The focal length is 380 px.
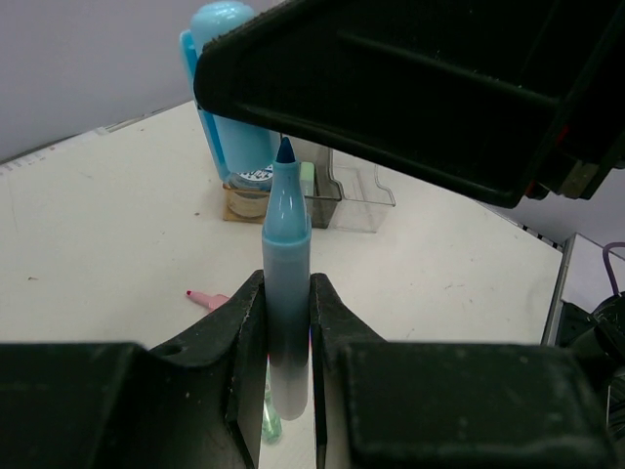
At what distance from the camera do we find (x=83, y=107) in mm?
592

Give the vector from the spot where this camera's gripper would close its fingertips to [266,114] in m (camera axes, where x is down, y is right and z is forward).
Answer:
(-0.046, -0.004, -0.059)

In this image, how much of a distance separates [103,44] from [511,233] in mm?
726

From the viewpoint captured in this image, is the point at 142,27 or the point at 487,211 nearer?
the point at 142,27

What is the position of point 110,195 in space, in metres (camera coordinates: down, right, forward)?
(-0.058, -0.266, 0.522)

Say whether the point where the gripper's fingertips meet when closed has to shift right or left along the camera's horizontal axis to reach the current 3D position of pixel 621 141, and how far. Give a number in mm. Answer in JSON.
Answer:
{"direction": "right", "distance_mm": 76}

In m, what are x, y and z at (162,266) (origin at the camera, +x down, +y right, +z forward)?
(0.035, -0.175, 0.469)

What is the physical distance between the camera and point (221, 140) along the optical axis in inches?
3.98

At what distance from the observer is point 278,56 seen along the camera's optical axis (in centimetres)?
8.5

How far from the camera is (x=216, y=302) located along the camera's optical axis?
0.444m

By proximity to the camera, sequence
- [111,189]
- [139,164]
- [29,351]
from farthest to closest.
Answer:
[139,164]
[111,189]
[29,351]

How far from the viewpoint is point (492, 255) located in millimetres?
621

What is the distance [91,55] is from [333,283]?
1.581ft

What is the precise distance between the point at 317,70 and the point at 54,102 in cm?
61.3

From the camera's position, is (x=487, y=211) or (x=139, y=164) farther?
(x=487, y=211)

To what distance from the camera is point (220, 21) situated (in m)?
0.086

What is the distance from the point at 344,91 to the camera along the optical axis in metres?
0.088

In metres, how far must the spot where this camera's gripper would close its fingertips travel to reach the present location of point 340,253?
0.404

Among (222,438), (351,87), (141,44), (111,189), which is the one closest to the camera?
(222,438)

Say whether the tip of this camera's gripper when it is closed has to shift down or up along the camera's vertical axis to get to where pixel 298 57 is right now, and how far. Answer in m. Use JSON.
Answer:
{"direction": "up", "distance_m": 0.057}

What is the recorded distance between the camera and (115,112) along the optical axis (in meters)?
0.645

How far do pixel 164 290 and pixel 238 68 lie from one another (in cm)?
40.5

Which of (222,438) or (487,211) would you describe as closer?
(222,438)

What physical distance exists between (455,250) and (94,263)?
0.514 metres

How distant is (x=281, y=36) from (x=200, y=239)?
0.449 m

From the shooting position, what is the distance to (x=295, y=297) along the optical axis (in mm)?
117

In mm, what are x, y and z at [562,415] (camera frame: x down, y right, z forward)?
(14, 20, 30)
